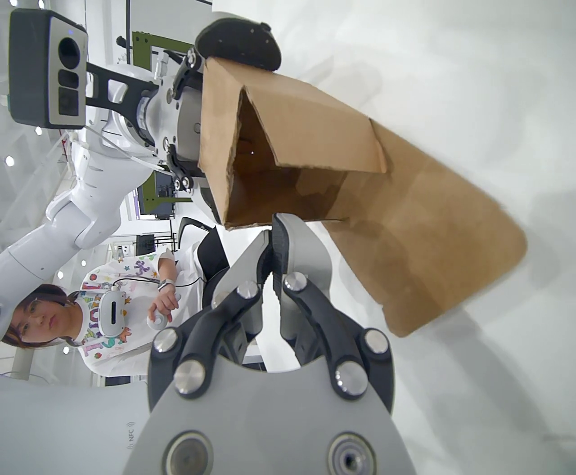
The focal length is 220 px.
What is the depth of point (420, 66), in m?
0.111
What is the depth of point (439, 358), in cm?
11.2
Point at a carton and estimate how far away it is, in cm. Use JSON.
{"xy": [423, 238], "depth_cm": 11.6}
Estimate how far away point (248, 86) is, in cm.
9.3
